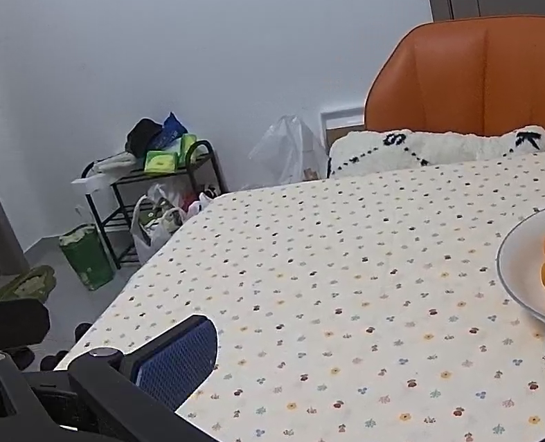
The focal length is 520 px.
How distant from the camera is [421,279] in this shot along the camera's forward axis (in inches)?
18.55

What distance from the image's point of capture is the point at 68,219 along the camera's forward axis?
2736mm

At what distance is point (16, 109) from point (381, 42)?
193.7cm

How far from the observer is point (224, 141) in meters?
2.194

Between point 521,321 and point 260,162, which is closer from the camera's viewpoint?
point 521,321

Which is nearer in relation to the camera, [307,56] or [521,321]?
[521,321]

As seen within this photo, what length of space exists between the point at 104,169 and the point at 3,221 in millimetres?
959

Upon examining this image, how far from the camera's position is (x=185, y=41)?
203.8 cm

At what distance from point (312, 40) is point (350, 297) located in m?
1.580

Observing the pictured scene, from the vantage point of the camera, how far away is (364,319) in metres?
0.444

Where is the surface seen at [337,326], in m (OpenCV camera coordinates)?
(0.056, 0.094, 0.449)

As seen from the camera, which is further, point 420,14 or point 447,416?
point 420,14

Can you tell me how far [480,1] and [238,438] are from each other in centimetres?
170.6

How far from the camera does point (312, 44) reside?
6.162ft

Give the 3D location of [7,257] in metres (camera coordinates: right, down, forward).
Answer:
(-1.580, 0.225, 2.762)

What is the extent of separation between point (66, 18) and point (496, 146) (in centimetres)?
208.0

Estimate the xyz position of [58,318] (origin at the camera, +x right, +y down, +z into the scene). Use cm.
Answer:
(-100.5, 44.7, 222.5)

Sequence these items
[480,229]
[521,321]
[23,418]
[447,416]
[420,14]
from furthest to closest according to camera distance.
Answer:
[420,14] → [480,229] → [521,321] → [447,416] → [23,418]

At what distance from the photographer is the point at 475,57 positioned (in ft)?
3.069

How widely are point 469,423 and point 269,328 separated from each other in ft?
0.712

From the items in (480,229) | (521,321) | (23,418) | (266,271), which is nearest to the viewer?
(23,418)

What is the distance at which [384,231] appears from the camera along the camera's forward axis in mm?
574

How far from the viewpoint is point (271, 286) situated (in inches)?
21.28
